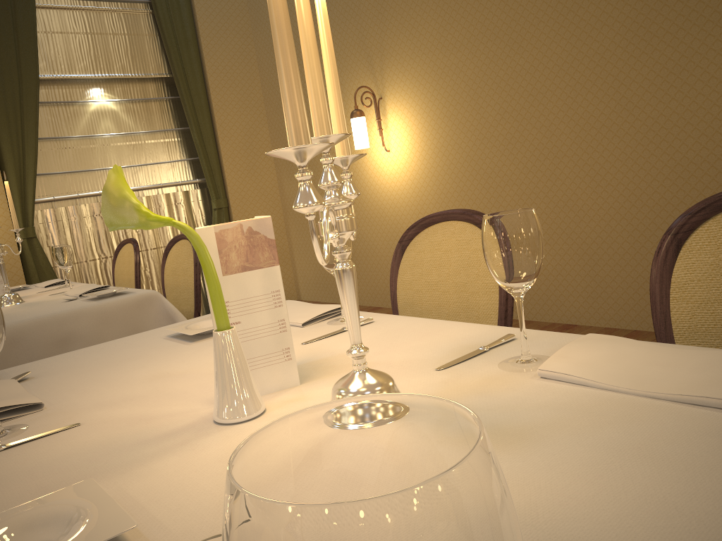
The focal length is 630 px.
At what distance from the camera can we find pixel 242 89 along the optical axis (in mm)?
6011

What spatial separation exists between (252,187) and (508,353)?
5.34 m

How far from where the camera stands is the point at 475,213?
161 centimetres

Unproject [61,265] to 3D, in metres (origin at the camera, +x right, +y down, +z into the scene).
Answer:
(-1.43, -0.02, 2.98)

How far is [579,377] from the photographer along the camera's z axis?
81 centimetres

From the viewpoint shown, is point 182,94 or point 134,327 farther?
point 182,94

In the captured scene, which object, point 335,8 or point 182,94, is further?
point 182,94

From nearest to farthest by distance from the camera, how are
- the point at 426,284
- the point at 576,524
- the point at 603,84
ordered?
the point at 576,524, the point at 426,284, the point at 603,84

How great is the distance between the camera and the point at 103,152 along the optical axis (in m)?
5.45

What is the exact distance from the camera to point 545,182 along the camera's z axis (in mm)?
3855

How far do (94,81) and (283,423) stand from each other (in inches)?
233

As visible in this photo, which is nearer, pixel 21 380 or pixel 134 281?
pixel 21 380

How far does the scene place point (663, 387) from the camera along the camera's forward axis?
2.42 feet

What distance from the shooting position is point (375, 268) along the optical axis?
210 inches

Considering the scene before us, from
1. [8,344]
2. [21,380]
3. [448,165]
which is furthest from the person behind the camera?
[448,165]

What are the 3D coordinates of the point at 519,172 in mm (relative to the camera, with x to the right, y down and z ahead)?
(1014, -623, 3986)

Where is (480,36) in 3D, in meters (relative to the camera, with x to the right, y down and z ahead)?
(0.77, -1.50, 4.01)

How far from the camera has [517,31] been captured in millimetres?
3791

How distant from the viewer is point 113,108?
5.50 metres

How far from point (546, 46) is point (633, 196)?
1.02 m

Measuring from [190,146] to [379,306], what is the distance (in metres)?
2.39

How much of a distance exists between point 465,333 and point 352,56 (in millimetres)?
4262

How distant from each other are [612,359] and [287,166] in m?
5.46
